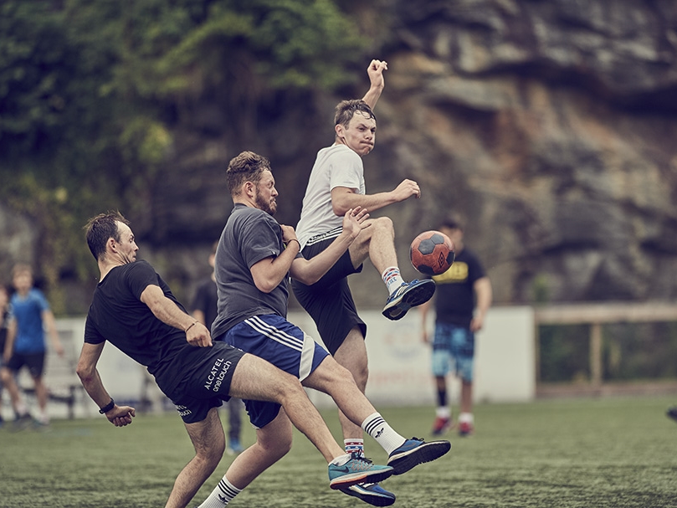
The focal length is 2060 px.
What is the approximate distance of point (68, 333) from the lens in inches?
1396

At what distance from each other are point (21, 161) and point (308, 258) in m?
38.4

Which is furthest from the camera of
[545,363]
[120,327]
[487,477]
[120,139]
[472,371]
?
[120,139]

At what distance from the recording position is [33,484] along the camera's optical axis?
1609 centimetres

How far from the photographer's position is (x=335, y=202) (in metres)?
12.3

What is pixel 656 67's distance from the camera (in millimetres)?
53533

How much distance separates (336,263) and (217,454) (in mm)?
1656

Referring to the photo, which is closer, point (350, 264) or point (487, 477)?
point (350, 264)

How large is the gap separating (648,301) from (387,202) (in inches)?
1654

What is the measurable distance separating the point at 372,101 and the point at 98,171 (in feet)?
124

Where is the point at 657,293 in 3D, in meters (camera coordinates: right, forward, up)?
(8.32, 53.66, -1.03)

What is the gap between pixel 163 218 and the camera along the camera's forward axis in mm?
50624

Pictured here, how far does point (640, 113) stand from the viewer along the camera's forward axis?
55470 mm

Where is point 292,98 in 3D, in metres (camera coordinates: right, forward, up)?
(-1.14, 50.81, 3.85)

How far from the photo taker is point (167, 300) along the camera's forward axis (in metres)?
10.5

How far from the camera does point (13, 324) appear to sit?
28.7m

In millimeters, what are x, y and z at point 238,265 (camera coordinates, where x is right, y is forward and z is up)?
(-541, 11164, -64)

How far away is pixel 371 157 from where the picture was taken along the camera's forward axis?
1969 inches

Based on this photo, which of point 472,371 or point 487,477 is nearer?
point 487,477

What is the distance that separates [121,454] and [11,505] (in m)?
7.37

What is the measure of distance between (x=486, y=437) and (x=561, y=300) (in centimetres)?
2958

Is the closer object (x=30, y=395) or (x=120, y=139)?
(x=30, y=395)

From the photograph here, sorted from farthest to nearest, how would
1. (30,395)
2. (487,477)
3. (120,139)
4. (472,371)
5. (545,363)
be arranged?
1. (120,139)
2. (545,363)
3. (30,395)
4. (472,371)
5. (487,477)
